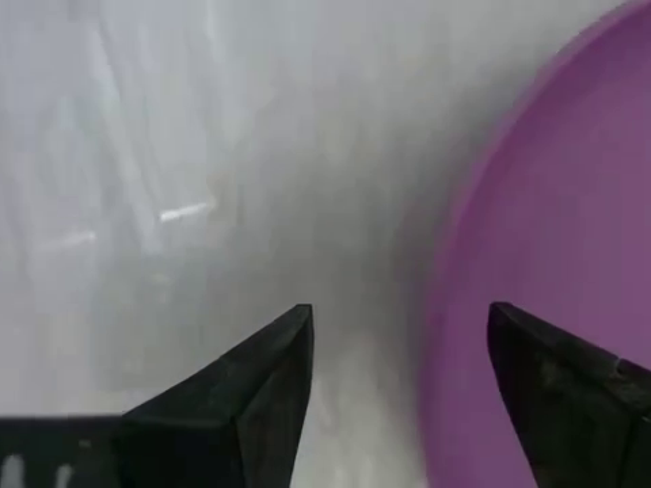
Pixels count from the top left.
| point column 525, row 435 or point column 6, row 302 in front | point column 525, row 435 |
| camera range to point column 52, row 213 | 122 mm |
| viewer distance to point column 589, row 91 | 129 mm |
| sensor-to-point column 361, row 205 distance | 133 mm |
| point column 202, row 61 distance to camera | 123 mm |
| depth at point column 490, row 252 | 134 mm |
